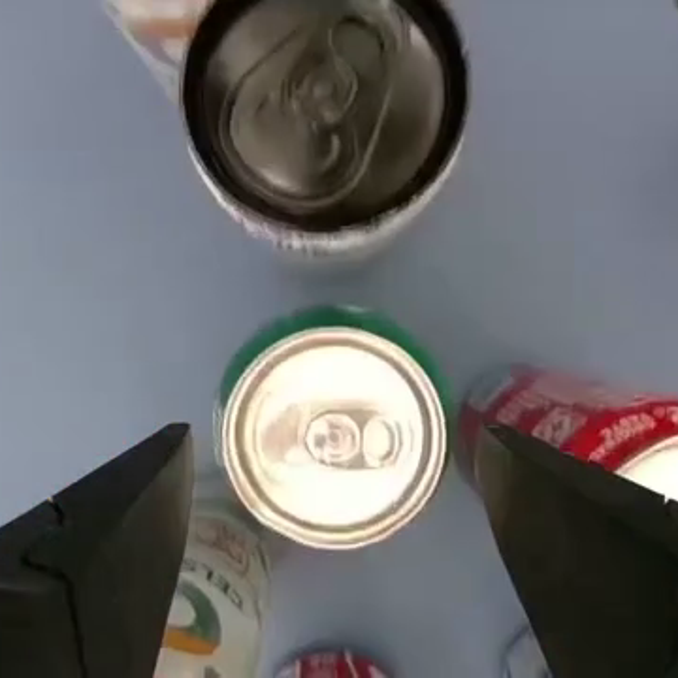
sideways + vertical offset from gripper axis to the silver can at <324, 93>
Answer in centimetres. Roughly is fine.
left: 0 cm; up: 6 cm

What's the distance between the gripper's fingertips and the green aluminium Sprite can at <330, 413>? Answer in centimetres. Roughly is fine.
4 cm

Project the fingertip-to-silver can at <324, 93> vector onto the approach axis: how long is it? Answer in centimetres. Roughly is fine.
3 cm

